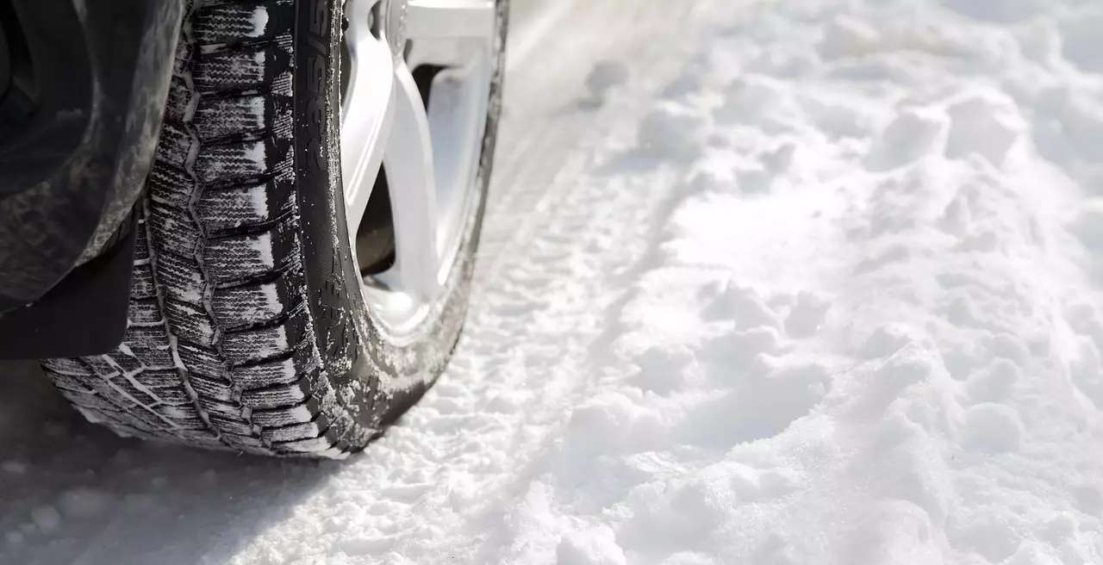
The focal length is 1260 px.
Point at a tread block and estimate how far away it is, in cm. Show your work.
Pixel: (247, 203)
Edges: (197, 214), (294, 191)
Span in pixels = √((294 - 197)² + (214 - 191)²) = 100 px
True span ≈ 4.9 cm
Depth = focal length × true span / span in pixels = 1260 × 4.9 / 100 = 61.7 cm
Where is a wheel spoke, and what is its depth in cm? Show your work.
Pixel: (413, 193)
Edges: (404, 65), (421, 297)
Span in pixels = √((421 - 404)² + (297 - 65)²) = 233 px
True span ≈ 15.6 cm
Depth = focal length × true span / span in pixels = 1260 × 15.6 / 233 = 84.4 cm
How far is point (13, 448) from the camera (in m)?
0.793
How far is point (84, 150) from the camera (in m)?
0.547
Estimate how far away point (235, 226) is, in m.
0.633
